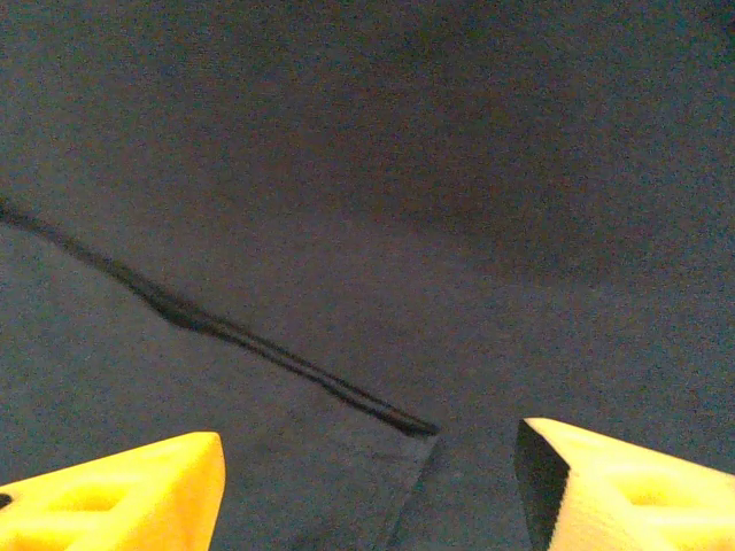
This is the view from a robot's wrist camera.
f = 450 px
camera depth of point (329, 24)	4.9 inches
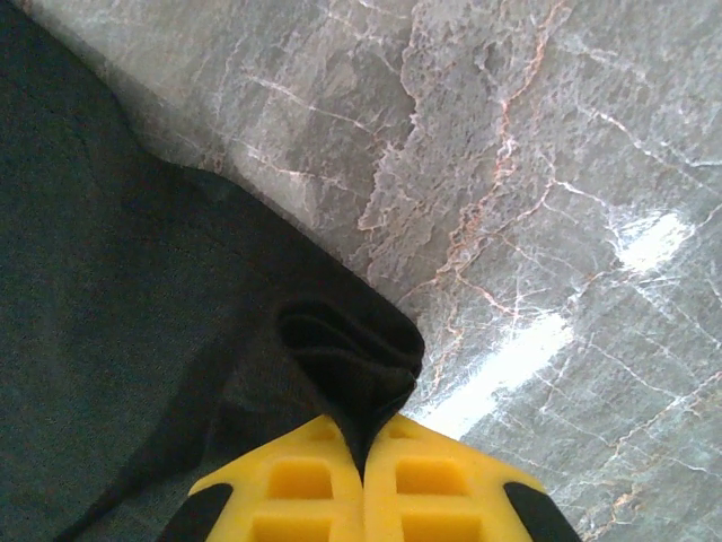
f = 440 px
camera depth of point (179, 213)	4.1 inches
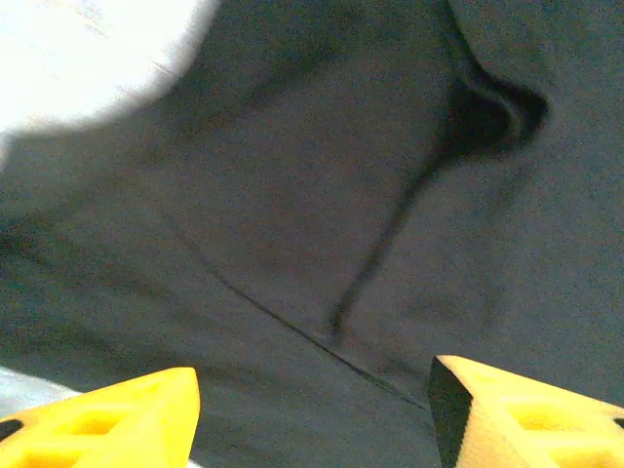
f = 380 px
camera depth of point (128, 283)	6.8 inches
